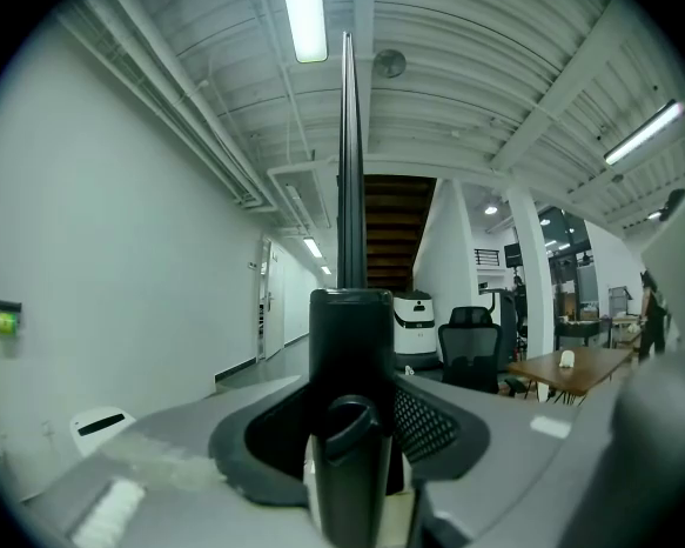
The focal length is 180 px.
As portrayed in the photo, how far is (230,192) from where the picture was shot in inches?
78.24

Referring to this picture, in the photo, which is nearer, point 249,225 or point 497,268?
point 249,225

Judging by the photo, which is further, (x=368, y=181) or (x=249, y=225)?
(x=249, y=225)

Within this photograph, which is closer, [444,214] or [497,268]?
[444,214]

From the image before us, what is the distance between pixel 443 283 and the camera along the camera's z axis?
2102 mm

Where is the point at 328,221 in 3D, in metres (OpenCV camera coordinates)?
(-0.239, -0.895, 2.963)

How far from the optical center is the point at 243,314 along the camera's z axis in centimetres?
227.8

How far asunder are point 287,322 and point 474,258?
3.426m

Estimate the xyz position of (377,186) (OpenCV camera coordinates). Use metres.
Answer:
(0.447, -1.119, 2.120)

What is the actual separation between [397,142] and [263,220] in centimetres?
237.3

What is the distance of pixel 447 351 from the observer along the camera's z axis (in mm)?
1232

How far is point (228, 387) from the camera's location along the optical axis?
151.6 centimetres

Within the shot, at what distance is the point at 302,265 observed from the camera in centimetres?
433.1

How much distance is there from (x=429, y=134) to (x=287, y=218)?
7.756 ft

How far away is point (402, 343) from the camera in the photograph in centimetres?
209.0

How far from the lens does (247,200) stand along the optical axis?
7.149 feet

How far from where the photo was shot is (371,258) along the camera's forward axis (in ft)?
9.833

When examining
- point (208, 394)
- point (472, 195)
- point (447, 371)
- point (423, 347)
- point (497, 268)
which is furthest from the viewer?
point (497, 268)

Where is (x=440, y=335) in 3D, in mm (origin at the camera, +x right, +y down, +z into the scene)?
(809, 506, 1310)

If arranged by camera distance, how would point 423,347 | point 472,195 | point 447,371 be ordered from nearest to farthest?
point 447,371 → point 423,347 → point 472,195

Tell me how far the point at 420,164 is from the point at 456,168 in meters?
0.439

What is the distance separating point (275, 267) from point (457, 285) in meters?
2.898

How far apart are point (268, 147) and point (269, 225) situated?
157.1cm
